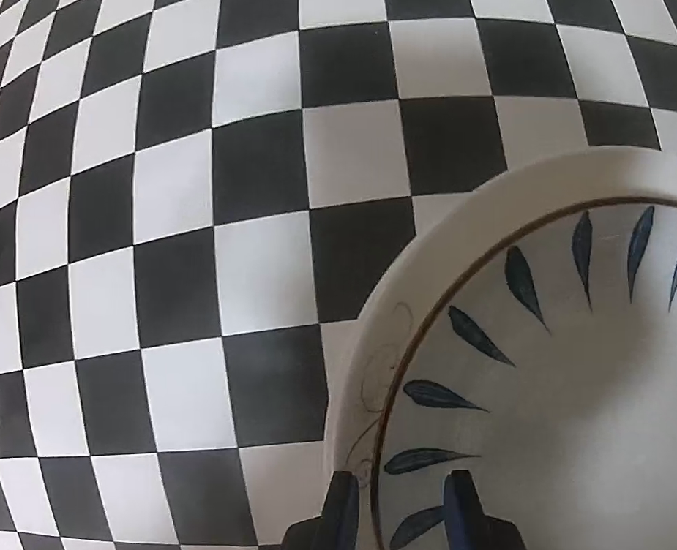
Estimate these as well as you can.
What is the true 3D distance from the surface at 34,539 to the surface at 101,431?
=> Around 86 millimetres.
Give the pixel coordinates of a wider white plate.
=> 387,337
